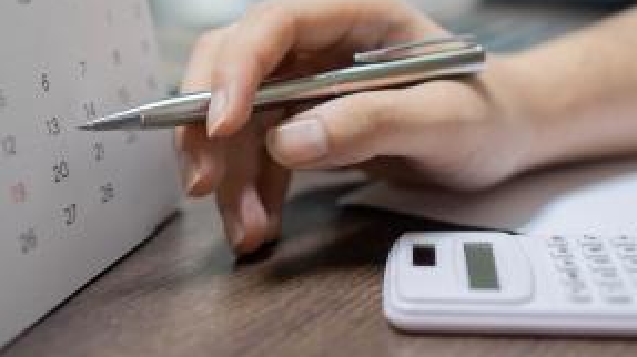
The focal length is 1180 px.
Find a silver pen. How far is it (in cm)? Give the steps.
Location: (320, 85)
Opposite edges: (85, 129), (484, 54)
Apparent size = √((484 − 85)² + (129 − 54)²) = 406 px
Actual size ≈ 13.4 cm
Distance from the camera = focal length × actual size / apparent size = 1180 × 13.4 / 406 = 38.9 cm
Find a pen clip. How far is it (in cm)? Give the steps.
Location: (416, 49)
Opposite edges: (354, 58), (476, 41)
Apparent size = √((476 − 354)² + (58 − 41)²) = 123 px
Actual size ≈ 4.3 cm
Distance from the camera = focal length × actual size / apparent size = 1180 × 4.3 / 123 = 41.3 cm
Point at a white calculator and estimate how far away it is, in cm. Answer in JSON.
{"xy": [569, 284], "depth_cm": 33.6}
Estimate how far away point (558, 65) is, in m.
0.46
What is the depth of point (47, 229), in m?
0.34
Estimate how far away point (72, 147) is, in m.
0.35
